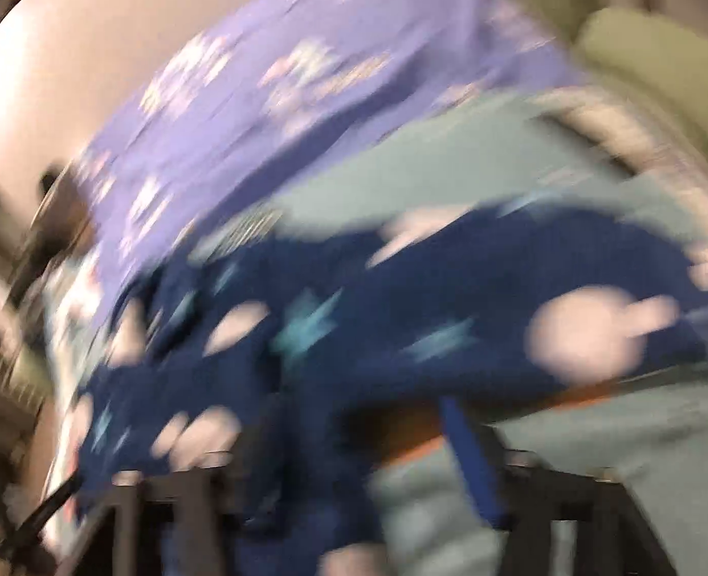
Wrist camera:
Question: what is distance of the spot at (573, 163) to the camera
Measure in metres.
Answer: About 0.238 m from the camera.

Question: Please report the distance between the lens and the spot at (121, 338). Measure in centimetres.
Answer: It's about 29.3 cm away.

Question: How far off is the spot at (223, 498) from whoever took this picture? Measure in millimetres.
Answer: Approximately 66 mm.

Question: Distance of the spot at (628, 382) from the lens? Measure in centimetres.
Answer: 10.5 cm from the camera.

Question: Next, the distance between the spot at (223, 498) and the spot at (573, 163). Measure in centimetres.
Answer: Around 35.4 cm.

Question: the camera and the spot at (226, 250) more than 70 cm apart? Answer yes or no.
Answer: No

